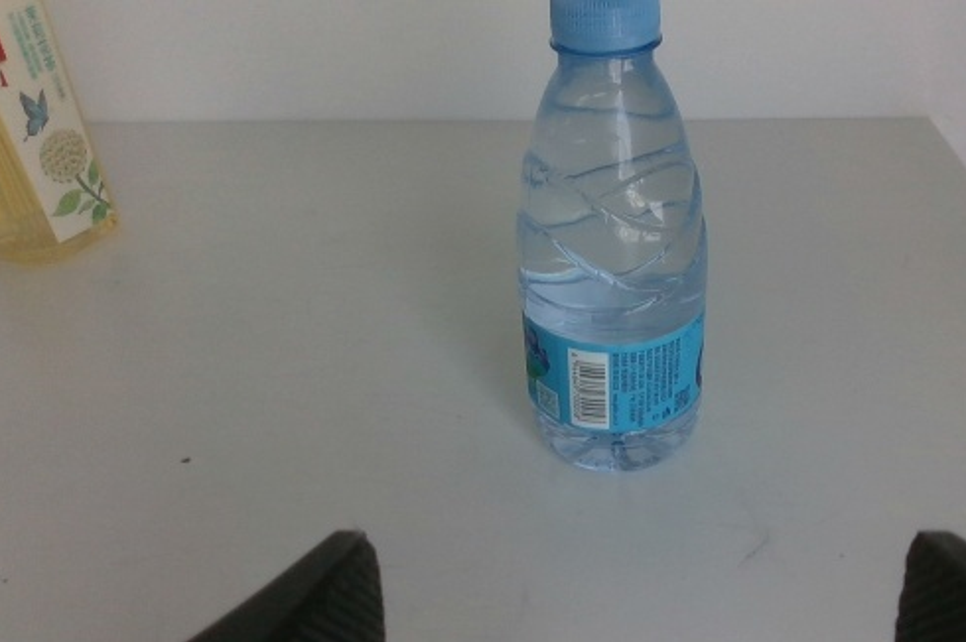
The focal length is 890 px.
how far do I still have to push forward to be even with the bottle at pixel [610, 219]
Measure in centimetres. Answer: around 16.5 cm
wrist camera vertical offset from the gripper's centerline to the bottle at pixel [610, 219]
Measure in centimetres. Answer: up 1.9 cm
